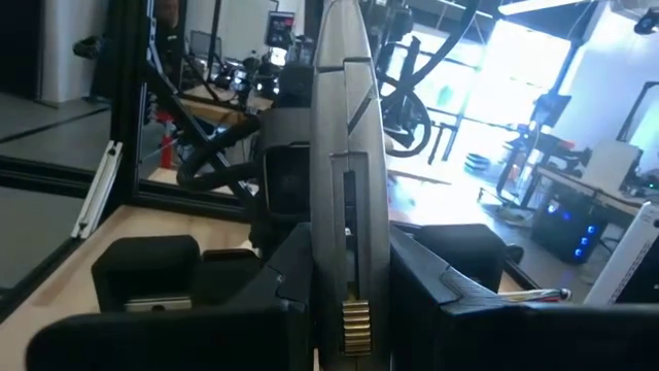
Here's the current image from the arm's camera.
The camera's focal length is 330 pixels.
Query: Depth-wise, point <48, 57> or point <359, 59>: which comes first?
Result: Point <359, 59> is closest.
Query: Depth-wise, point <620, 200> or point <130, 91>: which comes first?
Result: Point <130, 91> is closest.
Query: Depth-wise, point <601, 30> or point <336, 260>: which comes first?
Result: Point <336, 260> is closest.
